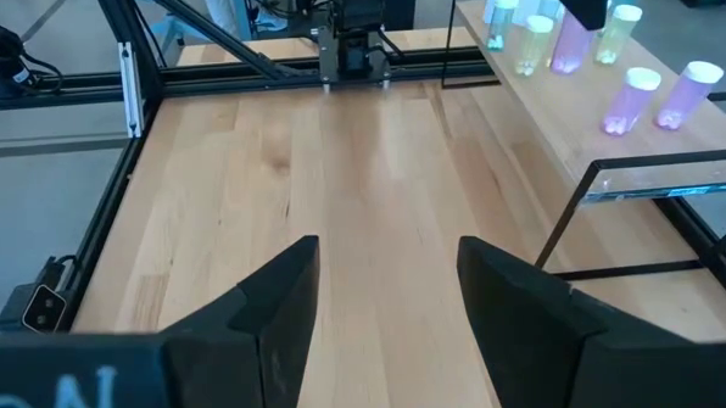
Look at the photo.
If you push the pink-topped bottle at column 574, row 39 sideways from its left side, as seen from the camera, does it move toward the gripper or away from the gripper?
Away from the gripper
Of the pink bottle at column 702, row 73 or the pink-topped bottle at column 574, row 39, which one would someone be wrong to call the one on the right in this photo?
The pink-topped bottle
